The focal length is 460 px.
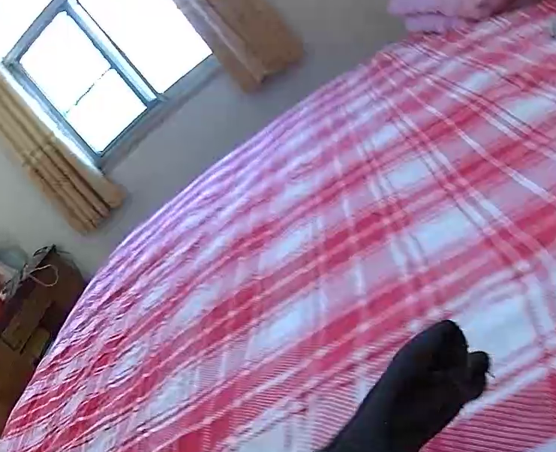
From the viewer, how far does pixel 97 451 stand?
510 mm

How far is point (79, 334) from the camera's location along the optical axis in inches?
42.43

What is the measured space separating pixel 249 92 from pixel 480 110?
187.6cm

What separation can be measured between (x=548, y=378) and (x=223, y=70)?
7.903 feet

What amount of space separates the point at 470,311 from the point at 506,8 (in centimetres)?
93.7

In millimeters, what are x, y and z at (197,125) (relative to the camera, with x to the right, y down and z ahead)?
(-448, -564, 2493)

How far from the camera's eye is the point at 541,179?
0.330 meters

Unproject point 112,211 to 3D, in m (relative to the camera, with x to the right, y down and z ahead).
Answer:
(-0.993, -0.128, 2.655)

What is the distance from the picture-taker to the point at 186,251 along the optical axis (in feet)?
2.995

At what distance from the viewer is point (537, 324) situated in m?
0.195

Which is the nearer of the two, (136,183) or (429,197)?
(429,197)

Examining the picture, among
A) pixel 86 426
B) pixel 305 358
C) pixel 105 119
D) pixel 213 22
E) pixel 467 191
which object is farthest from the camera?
pixel 105 119

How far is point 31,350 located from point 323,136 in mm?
2218

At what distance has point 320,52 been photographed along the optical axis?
2.245 metres

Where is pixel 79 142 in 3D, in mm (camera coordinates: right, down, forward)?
(-1202, -561, 2605)

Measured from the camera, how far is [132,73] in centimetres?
244.5

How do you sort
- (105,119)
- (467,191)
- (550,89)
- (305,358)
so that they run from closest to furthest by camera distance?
(305,358), (467,191), (550,89), (105,119)

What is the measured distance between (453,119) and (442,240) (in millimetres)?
281

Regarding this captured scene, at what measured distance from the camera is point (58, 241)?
283.4 centimetres

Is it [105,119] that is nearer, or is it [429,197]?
[429,197]

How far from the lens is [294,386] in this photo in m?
0.315

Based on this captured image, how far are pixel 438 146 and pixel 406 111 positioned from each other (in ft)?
0.670

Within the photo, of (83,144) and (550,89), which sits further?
(83,144)
